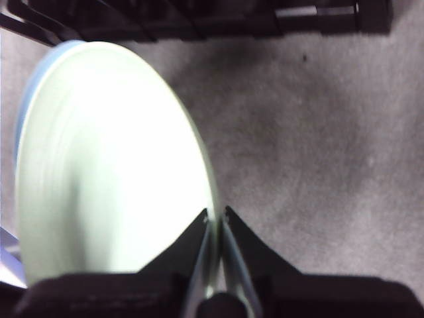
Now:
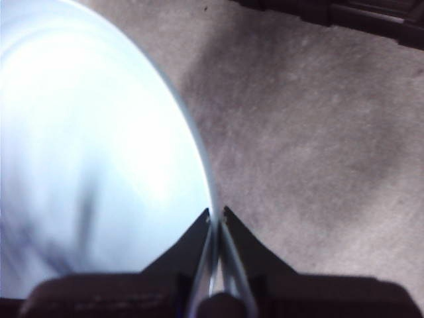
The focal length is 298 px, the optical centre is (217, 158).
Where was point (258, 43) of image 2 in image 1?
hidden
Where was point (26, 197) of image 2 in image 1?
out of view
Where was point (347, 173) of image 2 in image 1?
[239, 161]
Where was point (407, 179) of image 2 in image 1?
[285, 152]
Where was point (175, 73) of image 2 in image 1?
hidden
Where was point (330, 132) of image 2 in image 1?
[220, 129]
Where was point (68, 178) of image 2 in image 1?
out of view
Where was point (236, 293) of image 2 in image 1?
on the gripper
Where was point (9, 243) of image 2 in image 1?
out of view
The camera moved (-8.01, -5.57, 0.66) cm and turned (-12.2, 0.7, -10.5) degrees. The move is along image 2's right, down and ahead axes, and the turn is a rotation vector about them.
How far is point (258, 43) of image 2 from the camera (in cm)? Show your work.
Same point in image 1: hidden, so can't triangulate
Depth ~ 26.4 cm
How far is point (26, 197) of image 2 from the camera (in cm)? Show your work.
Same point in image 1: out of view, so can't triangulate
Depth ~ 20.1 cm
